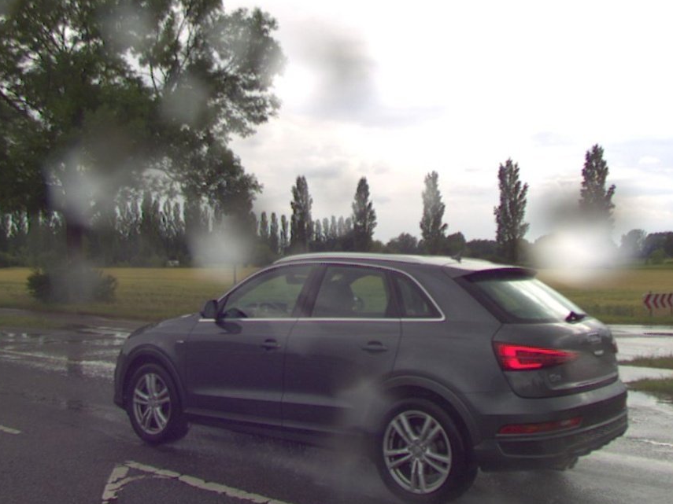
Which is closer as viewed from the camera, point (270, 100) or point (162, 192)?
point (270, 100)

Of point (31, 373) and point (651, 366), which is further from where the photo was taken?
point (31, 373)

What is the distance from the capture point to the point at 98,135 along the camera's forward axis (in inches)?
1012

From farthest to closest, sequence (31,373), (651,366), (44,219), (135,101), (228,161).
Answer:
(44,219), (228,161), (135,101), (31,373), (651,366)

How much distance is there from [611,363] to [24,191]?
27.0 meters

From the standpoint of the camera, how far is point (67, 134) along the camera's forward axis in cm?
2402

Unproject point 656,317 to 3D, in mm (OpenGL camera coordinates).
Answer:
(1654, -330, -4164)

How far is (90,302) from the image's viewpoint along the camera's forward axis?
27464mm

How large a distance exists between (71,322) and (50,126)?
623cm

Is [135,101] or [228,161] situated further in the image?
[228,161]

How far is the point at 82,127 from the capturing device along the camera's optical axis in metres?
25.7

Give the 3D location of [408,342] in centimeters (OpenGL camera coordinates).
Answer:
(44, -55, -492)

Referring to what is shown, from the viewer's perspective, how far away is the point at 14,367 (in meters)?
11.7

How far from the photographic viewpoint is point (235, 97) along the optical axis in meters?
28.8

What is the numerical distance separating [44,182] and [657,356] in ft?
89.0

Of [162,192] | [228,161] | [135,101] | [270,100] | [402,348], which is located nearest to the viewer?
[402,348]

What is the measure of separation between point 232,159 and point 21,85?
8.49 meters

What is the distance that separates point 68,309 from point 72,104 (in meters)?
6.76

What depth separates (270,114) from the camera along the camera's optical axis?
31348 mm

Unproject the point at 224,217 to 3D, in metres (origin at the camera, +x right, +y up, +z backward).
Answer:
(-3.81, 1.14, -26.37)

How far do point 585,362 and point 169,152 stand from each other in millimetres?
20649

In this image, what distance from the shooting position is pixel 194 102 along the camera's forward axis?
2425cm

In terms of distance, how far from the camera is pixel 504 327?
15.1 ft
